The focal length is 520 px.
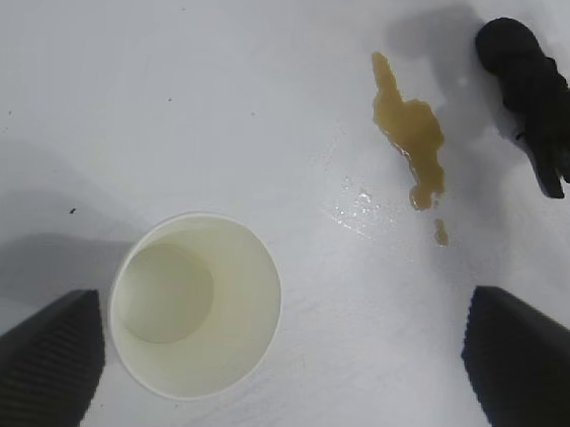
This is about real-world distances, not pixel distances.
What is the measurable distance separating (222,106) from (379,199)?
12.1cm

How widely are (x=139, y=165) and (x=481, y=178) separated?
0.247m

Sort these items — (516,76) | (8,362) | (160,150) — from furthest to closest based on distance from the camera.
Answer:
1. (516,76)
2. (160,150)
3. (8,362)

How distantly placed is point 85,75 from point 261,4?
0.388ft

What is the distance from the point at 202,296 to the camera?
294 millimetres

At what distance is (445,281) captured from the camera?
367 mm

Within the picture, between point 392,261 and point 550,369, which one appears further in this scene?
point 392,261

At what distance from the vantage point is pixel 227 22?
316 millimetres

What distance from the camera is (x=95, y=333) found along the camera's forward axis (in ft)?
0.391

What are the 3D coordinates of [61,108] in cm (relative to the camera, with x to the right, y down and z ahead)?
(-11.6, -5.4, 27.3)

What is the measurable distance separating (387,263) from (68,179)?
20.2 centimetres

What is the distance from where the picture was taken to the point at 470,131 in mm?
387

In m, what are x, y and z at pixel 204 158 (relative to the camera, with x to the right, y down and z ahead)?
(-0.047, -0.032, 0.302)

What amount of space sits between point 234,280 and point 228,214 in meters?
0.045

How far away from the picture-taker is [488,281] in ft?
1.256

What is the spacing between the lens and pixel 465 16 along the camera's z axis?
1.294 ft

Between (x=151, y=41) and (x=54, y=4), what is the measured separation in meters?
0.052

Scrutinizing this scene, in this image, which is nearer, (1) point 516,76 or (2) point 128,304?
(2) point 128,304

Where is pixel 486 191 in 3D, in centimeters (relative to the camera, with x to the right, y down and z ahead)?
(15.0, -1.6, 38.9)

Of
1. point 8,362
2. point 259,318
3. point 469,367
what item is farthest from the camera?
point 259,318

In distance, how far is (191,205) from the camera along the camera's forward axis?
0.296 meters

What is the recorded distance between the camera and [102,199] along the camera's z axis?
277 millimetres

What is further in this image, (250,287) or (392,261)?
(392,261)
